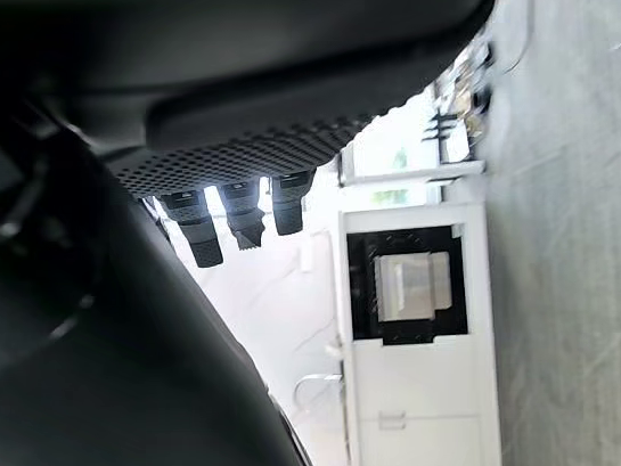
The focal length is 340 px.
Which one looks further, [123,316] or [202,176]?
[202,176]

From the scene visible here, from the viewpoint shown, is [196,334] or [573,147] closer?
[196,334]

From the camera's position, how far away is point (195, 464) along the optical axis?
0.193 ft

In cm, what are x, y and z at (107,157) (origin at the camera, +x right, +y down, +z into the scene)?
(-3.6, -1.3, 6.0)

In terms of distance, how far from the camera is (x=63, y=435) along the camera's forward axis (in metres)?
0.048

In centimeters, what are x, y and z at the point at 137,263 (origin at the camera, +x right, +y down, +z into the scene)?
(-2.7, 0.5, 5.2)

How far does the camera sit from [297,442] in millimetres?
90

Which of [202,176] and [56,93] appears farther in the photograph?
[202,176]

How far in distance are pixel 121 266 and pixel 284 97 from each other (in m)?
0.036

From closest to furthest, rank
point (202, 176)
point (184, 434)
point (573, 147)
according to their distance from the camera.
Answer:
point (184, 434) → point (202, 176) → point (573, 147)

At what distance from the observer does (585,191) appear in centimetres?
108.3

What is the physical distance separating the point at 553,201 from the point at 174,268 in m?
1.427

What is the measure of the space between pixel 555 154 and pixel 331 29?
142.9 cm

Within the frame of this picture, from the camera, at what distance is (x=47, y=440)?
4.7 cm

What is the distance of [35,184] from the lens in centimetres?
4.1

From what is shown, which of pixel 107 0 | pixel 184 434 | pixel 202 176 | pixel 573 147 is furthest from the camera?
pixel 573 147

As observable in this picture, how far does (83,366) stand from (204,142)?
42 millimetres

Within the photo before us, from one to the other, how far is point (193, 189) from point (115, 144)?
0.119 feet

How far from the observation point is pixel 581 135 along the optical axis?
1.097 m

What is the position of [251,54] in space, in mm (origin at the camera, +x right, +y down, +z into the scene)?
(-8, -24, 47)

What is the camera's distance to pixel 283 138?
0.230ft

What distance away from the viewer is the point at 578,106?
1.114 meters
